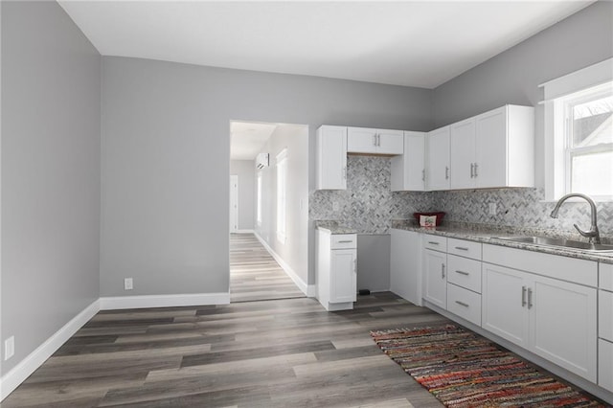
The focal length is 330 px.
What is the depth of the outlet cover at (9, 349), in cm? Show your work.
Endpoints: (9, 336), (9, 359)
Actual span: about 13.9 cm
Span in pixels = 359 - 336 = 23 px
Depth = focal length * actual span / span in pixels = 330 * 13.9 / 23 = 199.4 cm
